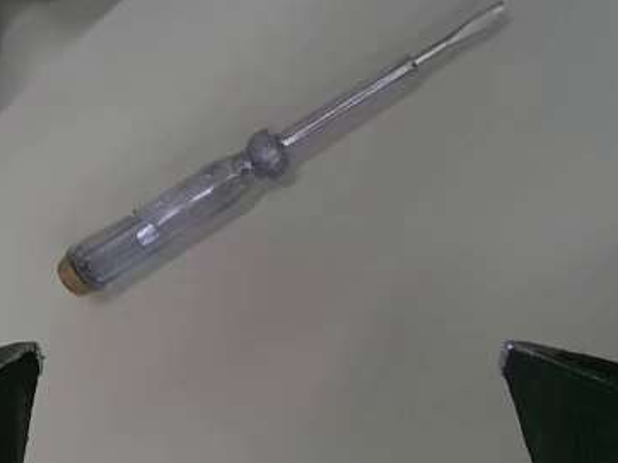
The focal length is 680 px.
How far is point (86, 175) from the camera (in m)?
0.200
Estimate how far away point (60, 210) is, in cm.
20.3
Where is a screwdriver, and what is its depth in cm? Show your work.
Pixel: (120, 253)
Opposite edges: (65, 286), (506, 15)
Size in pixels = √((506 - 65)² + (286 - 15)²) = 518 px
Actual size ≈ 13.8 cm
Depth = focal length × actual size / size in pixels = 680 × 13.8 / 518 = 18.1 cm
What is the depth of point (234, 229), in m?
0.189
